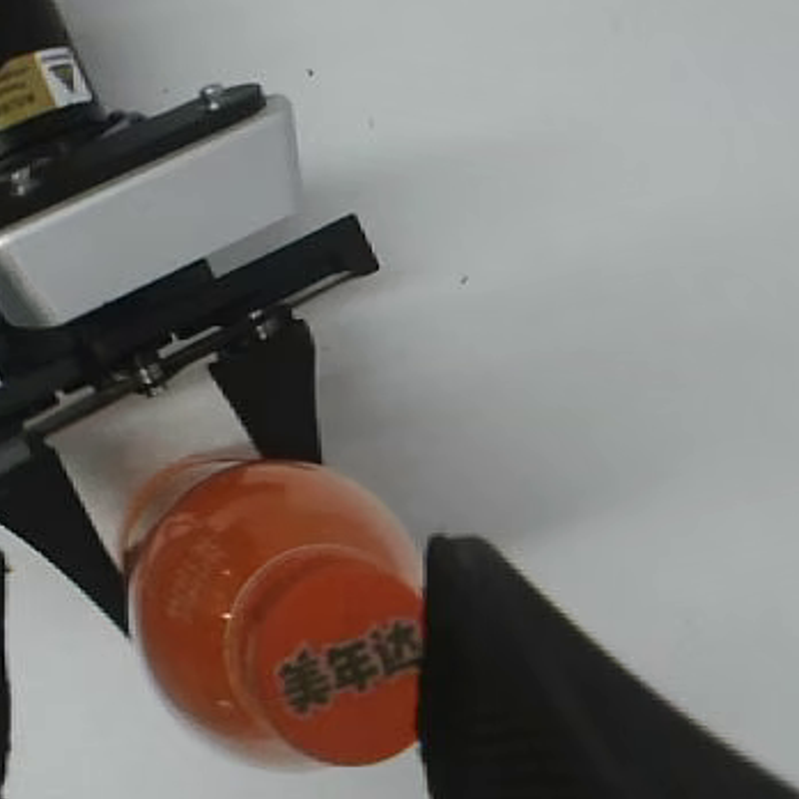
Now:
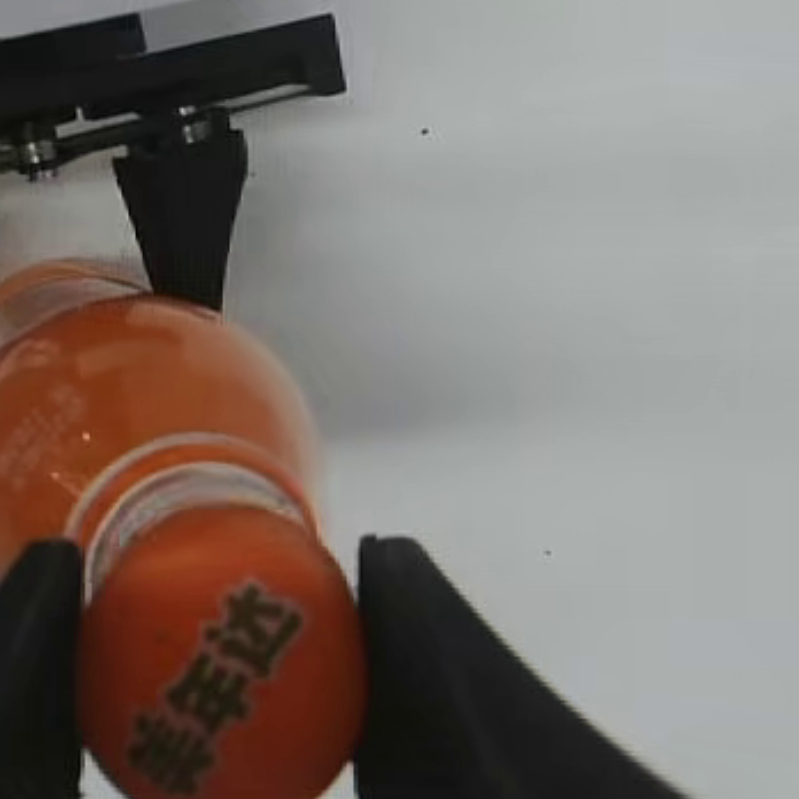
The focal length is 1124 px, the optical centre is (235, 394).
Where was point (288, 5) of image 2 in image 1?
[320, 216]
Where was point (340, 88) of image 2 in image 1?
[376, 266]
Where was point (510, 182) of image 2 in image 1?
[553, 302]
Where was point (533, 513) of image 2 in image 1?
[659, 588]
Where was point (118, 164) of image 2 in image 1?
[212, 368]
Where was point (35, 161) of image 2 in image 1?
[148, 382]
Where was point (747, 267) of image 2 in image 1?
[792, 324]
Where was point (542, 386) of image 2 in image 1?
[634, 471]
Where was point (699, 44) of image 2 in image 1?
[687, 149]
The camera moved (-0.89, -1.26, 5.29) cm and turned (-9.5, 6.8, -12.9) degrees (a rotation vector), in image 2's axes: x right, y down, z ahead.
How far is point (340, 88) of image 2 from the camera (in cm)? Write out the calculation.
Same point in image 1: (376, 266)
Lens distortion: small
Without the rotation = (376, 266) rotated by (9.5, -6.8, 12.9) degrees = (292, 96)
Parallax in x = 292 - 340 = -48 px
Pixels from centre = 292 - 235 = 57 px
Depth = (focal length × move right - pixels from centre × move ahead) / parallax = (1124 × (-0.89) - 57 × 5.29) / (-48) = (-1000.36 - 301.53) / (-48) = -1301.89 / (-48) = 27.1 cm
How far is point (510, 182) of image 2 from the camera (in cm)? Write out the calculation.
Same point in image 1: (553, 302)
Lens distortion: small
Without the rotation = (553, 302) rotated by (9.5, -6.8, 12.9) degrees = (452, 176)
Parallax in x = 452 - 510 = -58 px
Pixels from centre = 452 - 235 = 217 px
Depth = (focal length × move right - pixels from centre × move ahead) / parallax = (1124 × (-0.89) - 217 × 5.29) / (-58) = (-1000.36 - 1147.93) / (-58) = -2148.29 / (-58) = 37.0 cm
